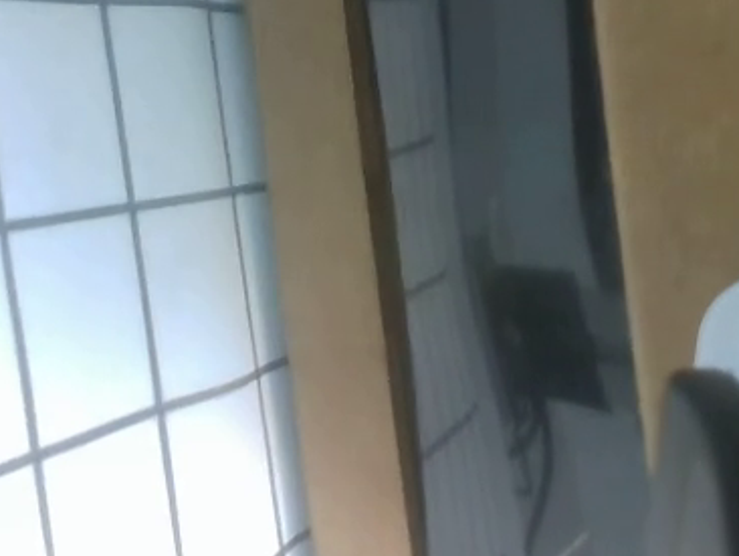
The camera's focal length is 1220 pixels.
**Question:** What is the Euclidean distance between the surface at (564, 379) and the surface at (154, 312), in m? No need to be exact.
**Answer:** 0.10 m.

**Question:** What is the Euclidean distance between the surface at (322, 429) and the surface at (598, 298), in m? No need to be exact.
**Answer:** 0.08 m.

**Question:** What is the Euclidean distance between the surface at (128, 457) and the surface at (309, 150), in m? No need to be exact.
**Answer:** 0.09 m.

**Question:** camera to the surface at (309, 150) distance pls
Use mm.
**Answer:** 305 mm.

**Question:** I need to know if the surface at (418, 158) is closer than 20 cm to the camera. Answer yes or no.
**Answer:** No.

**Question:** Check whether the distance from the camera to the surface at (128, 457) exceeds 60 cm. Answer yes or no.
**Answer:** No.

